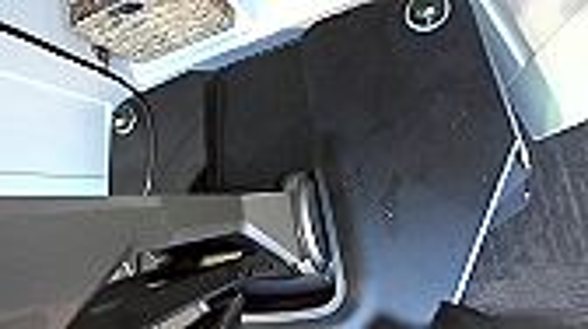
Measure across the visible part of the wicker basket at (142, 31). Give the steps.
Physical size ≈ 32.2 cm
Opposite edges: (75, 31), (225, 31)
Apparent size = 225 - 75 = 150 px
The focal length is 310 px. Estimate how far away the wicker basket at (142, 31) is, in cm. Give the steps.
Distance from the camera = focal length × physical size / apparent size = 310 × 32.2 / 150 = 66.5 cm
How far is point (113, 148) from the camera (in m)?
0.586
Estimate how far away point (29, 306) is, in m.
0.113
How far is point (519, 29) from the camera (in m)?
0.412
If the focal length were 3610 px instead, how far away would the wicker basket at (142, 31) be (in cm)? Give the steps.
Distance from the camera = focal length × physical size / apparent size = 3610 × 32.2 / 150 = 774.9 cm
